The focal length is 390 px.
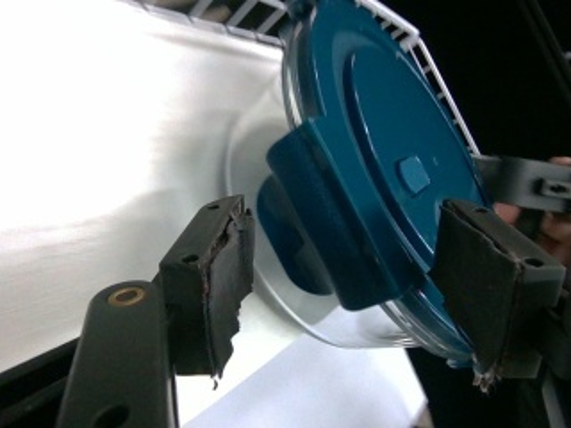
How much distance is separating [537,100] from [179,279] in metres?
1.153

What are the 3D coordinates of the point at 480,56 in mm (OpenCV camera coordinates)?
(537, -434, 1030)

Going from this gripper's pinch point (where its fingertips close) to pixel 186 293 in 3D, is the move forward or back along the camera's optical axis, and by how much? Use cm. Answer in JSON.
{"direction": "back", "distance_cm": 3.9}

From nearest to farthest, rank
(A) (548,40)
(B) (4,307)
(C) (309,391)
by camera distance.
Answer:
1. (B) (4,307)
2. (C) (309,391)
3. (A) (548,40)

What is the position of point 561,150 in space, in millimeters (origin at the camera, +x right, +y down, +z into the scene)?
(706, -162, 947)

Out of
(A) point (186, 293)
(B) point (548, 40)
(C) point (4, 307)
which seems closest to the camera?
(A) point (186, 293)

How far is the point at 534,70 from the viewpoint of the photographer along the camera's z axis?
0.954m

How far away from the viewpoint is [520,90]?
98.3 cm

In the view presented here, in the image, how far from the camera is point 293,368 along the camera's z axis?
415 millimetres

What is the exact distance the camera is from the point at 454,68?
3.547 ft

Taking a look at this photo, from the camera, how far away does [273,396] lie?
0.384m

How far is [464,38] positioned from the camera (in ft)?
3.444

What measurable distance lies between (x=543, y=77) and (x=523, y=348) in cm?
113.0

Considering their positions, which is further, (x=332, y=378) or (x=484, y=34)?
(x=484, y=34)

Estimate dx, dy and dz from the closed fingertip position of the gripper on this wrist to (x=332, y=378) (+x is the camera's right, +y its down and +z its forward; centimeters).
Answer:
(4.0, 18.6, 33.8)

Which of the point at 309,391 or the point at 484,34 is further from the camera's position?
the point at 484,34

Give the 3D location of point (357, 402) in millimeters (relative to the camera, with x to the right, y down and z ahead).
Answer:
(88, 230, 467)

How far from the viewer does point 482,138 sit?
41.72 inches

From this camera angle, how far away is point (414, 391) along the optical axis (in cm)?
56.0

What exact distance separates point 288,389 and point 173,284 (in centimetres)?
36.7

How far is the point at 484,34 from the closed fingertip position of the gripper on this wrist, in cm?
115.4

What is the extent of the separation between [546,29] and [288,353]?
3.350ft

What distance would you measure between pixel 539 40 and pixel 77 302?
1140 millimetres

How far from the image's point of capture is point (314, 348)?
0.449 metres

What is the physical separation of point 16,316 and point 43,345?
0.96 inches

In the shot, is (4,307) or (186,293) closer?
(186,293)

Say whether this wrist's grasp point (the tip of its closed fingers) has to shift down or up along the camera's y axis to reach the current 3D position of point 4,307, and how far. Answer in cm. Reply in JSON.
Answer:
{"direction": "down", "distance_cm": 5.1}
